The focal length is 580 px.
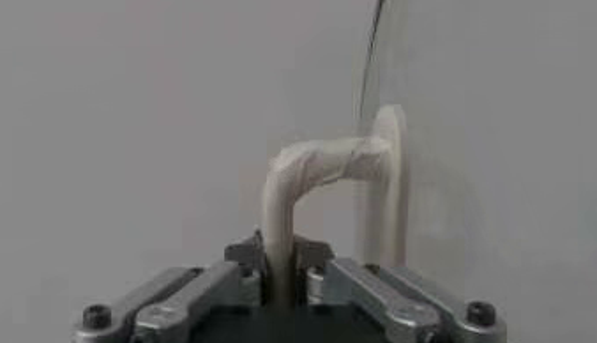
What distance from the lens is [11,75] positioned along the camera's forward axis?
0.524 m

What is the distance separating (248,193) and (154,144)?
0.101 meters

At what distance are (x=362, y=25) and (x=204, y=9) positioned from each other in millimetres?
147

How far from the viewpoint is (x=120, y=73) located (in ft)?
1.735

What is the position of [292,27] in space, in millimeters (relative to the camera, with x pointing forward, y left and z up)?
(525, 6, 132)

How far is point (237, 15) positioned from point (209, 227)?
0.202 meters

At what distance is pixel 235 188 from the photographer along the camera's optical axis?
55.3 cm

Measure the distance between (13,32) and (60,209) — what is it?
175mm

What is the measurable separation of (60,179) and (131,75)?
4.83 inches

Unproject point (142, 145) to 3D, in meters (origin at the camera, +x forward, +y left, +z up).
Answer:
(0.542, 0.149, 0.024)

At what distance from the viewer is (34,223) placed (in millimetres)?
551

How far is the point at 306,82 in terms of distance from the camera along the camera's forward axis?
53.4cm

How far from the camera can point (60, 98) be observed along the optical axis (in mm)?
531

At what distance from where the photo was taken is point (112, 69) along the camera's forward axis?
52.8cm

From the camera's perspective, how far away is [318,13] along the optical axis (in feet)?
1.714

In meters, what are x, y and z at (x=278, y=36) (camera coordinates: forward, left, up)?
(0.526, 0.019, 0.124)

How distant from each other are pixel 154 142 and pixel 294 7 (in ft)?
0.593

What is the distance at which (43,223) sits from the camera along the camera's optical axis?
551mm
